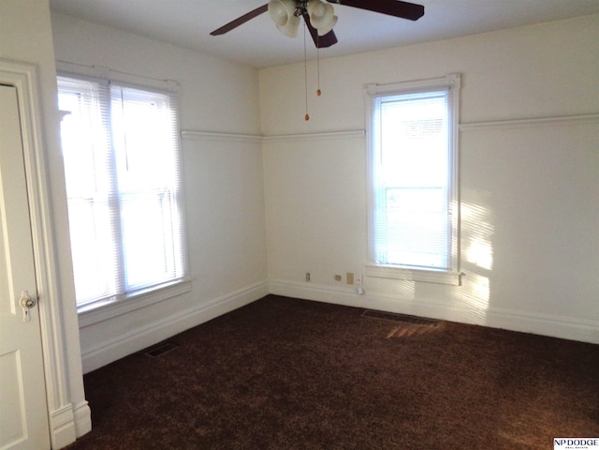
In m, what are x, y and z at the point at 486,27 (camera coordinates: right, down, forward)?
(1.61, -1.70, 3.79)

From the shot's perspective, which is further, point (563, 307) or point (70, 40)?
point (563, 307)

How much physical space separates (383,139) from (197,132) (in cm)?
188

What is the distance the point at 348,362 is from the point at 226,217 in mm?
2101

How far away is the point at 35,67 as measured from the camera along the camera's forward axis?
92.2 inches

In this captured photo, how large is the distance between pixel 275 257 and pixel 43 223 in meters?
3.21

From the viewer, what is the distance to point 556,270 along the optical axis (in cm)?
386

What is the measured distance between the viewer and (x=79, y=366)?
2.64m

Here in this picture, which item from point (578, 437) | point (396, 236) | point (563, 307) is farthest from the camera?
point (396, 236)

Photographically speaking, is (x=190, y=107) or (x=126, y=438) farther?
(x=190, y=107)

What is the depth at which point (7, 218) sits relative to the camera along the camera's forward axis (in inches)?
90.2

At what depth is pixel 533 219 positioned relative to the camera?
391 centimetres

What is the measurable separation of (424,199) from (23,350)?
3.52 metres

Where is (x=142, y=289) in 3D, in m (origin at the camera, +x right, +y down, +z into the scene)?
(-1.39, 0.57, 3.90)

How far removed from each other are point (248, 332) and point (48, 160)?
2.43m

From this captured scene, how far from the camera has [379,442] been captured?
8.20ft

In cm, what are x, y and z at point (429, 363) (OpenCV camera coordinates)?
(102, 109, 346)

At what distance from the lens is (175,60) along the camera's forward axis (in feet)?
13.4

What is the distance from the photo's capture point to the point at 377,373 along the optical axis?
3.32m

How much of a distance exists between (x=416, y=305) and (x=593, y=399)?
6.01ft

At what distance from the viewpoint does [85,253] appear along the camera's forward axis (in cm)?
342

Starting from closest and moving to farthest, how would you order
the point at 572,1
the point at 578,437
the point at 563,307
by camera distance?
the point at 578,437, the point at 572,1, the point at 563,307

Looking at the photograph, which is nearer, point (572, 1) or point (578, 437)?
point (578, 437)
